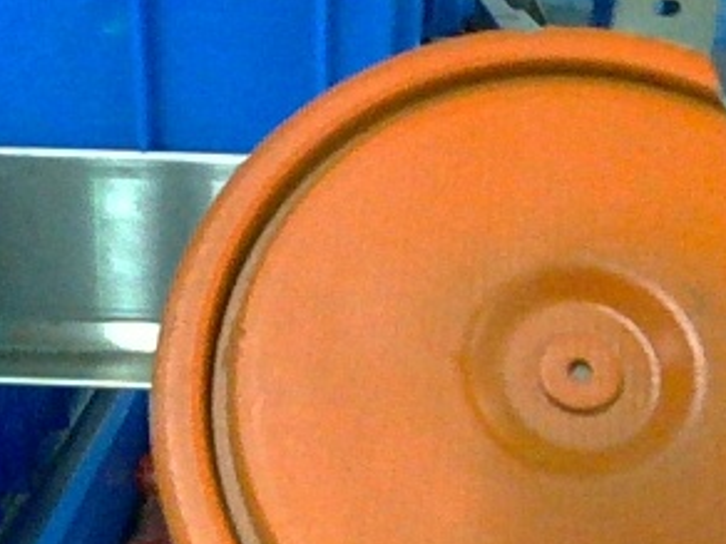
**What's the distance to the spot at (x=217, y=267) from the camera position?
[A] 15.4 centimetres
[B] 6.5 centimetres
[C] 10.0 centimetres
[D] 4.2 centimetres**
B

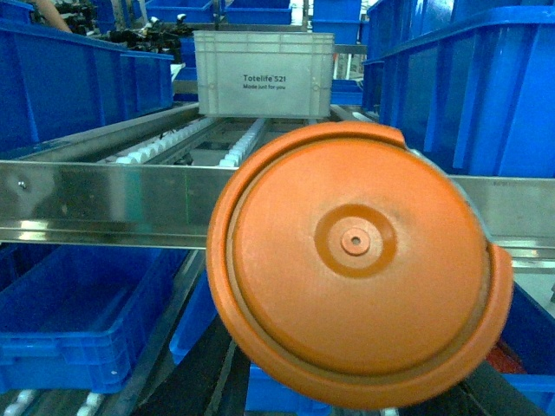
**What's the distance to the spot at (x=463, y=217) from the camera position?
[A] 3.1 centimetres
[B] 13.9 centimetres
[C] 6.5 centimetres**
C

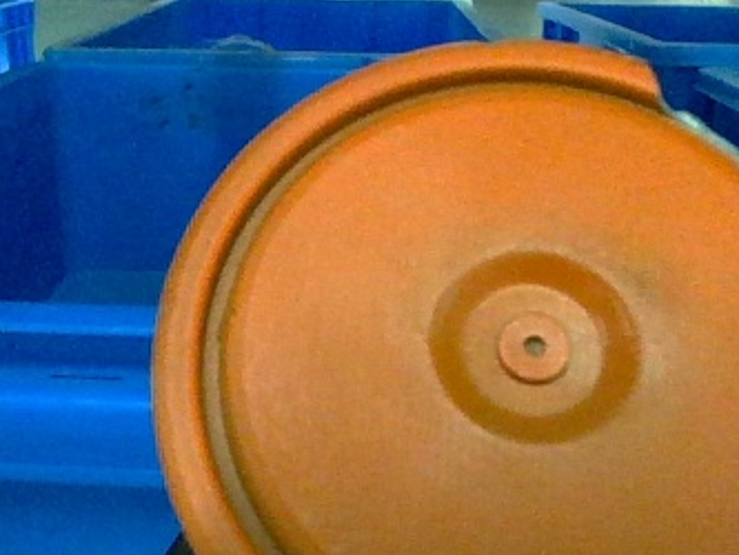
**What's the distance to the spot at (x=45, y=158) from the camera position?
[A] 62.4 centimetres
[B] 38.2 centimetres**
A

